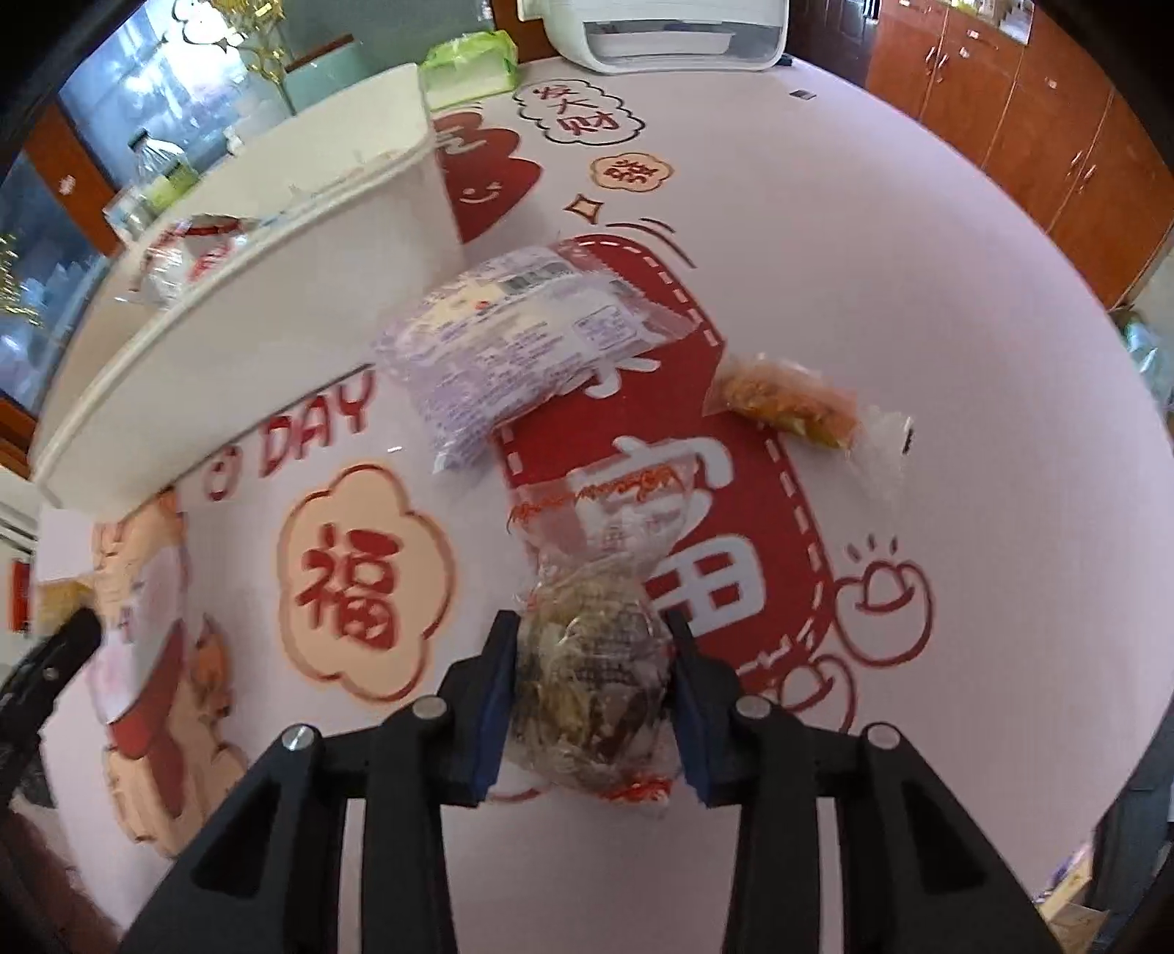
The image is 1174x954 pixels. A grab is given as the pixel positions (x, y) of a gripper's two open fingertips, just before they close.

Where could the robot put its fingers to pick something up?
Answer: [[776, 479], [787, 357]]

